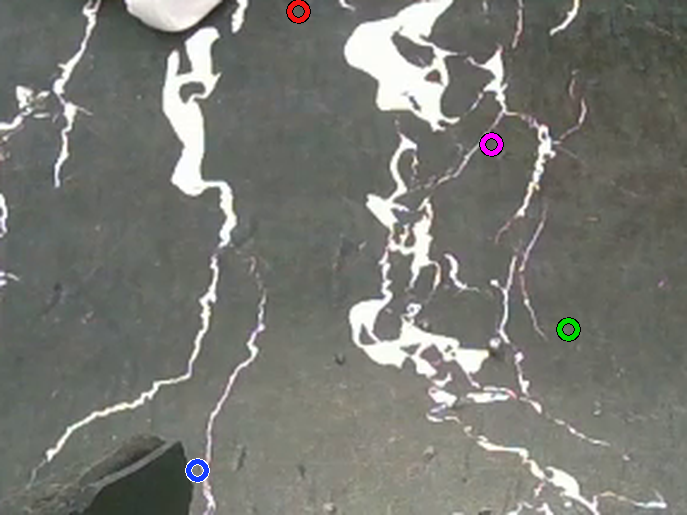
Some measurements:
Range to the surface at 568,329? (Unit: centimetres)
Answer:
19.9
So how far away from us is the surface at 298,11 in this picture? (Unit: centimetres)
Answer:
25.7
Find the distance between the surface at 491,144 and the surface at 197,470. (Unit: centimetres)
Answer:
10.2
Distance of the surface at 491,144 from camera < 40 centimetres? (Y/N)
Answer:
Y
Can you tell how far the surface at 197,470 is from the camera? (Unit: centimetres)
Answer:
19.3
